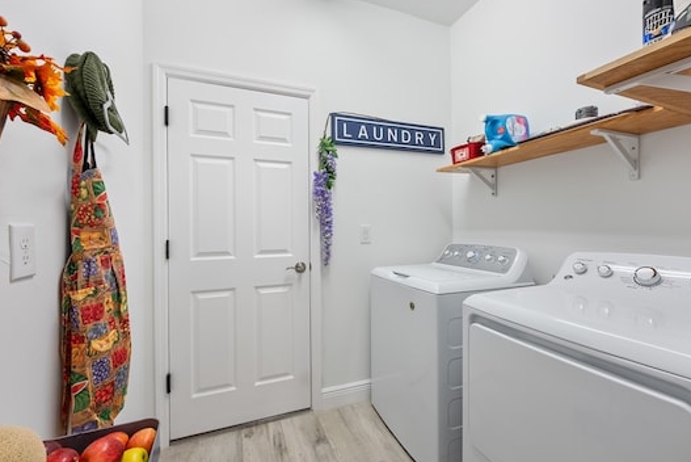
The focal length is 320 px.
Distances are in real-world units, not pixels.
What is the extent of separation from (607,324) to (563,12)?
161cm

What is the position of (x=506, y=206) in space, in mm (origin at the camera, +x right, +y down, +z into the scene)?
(981, -149, 1982)

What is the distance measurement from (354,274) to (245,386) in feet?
3.08

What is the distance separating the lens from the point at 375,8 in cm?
220

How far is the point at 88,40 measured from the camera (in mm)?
1068

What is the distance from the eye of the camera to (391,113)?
88.6 inches

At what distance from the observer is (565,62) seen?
1626 millimetres

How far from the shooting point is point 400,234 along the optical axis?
2.27m

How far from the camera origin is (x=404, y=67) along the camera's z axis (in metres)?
2.29

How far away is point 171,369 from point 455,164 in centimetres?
200

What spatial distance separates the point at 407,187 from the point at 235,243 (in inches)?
48.3

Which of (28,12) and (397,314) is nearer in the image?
(28,12)

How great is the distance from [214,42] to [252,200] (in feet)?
3.00

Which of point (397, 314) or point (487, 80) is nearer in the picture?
point (397, 314)

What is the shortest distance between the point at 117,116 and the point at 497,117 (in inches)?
67.5

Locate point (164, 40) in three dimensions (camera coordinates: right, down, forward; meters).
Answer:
(-0.99, -1.04, 1.70)

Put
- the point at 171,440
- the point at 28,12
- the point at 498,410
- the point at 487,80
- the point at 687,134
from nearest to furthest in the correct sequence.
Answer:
the point at 28,12 → the point at 498,410 → the point at 687,134 → the point at 171,440 → the point at 487,80

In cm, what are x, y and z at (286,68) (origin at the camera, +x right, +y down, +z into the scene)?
(-37, -100, 197)

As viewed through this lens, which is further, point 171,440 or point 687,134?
point 171,440

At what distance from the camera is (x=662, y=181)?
4.22 feet

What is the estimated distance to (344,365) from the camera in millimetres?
2114

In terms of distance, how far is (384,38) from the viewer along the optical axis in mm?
2230

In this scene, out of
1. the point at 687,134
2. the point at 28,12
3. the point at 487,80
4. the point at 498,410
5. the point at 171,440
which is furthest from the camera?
the point at 487,80
